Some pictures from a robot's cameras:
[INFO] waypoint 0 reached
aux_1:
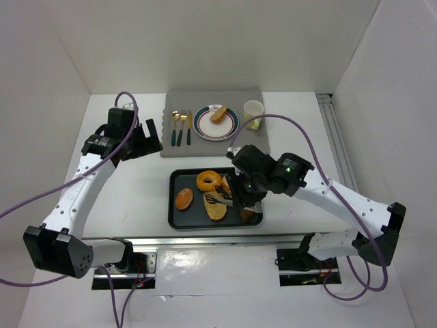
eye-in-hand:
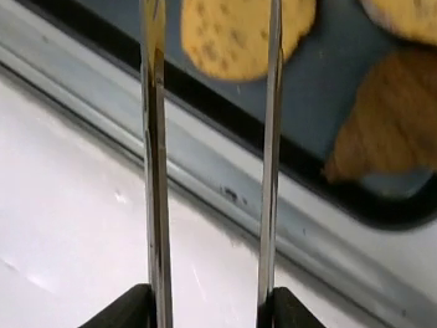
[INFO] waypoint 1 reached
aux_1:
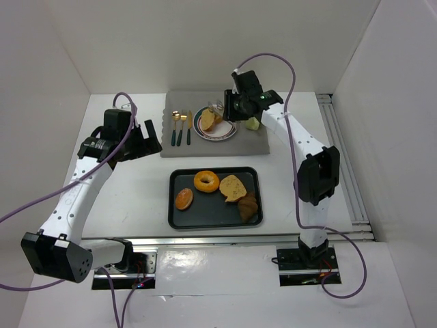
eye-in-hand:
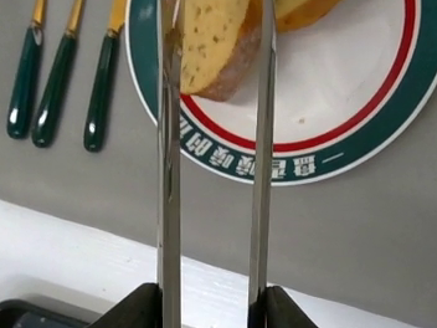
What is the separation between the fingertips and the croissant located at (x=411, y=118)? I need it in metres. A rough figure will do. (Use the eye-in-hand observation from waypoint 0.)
0.16 m
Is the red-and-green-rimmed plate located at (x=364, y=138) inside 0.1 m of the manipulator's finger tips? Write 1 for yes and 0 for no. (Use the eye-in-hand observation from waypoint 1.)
0
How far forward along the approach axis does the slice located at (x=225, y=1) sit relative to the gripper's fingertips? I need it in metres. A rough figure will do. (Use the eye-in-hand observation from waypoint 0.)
0.19 m
